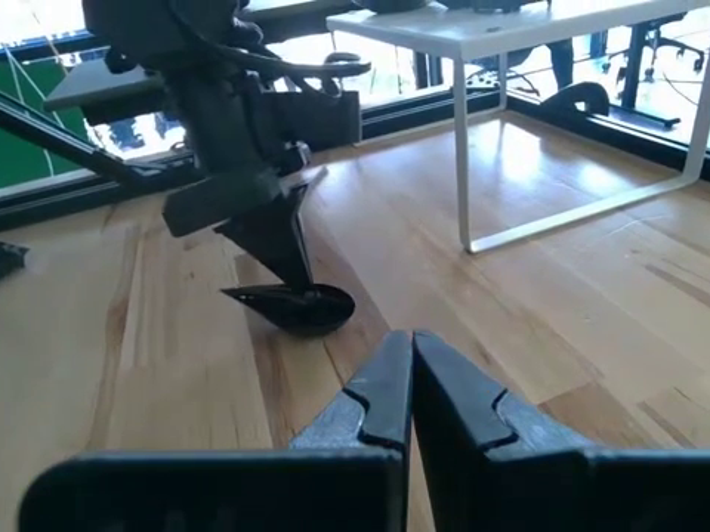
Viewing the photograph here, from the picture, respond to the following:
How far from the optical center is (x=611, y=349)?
0.874 ft

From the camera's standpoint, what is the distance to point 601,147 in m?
0.513

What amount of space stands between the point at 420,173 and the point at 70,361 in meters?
0.371

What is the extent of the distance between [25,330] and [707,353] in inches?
18.40

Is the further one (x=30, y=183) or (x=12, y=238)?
(x=30, y=183)

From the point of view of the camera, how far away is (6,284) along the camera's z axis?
452 millimetres

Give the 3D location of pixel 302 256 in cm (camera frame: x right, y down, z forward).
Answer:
(-3.5, -0.6, 32.3)

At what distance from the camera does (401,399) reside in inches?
2.78

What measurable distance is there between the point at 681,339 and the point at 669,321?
1.6 centimetres

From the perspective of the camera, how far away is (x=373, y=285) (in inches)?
14.10

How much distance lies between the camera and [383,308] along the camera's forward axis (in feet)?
1.094

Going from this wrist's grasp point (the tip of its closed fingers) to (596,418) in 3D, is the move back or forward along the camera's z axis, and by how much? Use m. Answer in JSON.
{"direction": "forward", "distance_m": 0.122}

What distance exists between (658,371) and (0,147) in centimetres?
356.2

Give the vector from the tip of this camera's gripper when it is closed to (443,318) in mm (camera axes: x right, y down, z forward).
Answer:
(44, 15, 205)

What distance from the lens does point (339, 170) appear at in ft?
1.865

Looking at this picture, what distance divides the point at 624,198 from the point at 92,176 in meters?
0.603

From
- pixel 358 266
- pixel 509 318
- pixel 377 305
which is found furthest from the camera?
pixel 358 266

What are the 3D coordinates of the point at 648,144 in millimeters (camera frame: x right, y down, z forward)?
(290, -120, 463)

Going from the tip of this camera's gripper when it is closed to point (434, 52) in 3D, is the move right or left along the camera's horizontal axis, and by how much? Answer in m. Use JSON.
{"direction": "right", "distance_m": 0.040}

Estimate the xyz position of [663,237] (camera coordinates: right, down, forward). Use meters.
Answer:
(0.232, -0.022, 0.352)

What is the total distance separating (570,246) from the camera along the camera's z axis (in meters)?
0.360

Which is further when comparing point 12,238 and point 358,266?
point 12,238

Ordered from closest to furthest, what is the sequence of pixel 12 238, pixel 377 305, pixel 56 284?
pixel 377 305 → pixel 56 284 → pixel 12 238

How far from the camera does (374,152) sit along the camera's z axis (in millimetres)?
606

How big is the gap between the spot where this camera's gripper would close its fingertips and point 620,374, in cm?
19.6

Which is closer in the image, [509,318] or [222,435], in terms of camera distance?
[222,435]

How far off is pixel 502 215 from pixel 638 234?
107 mm
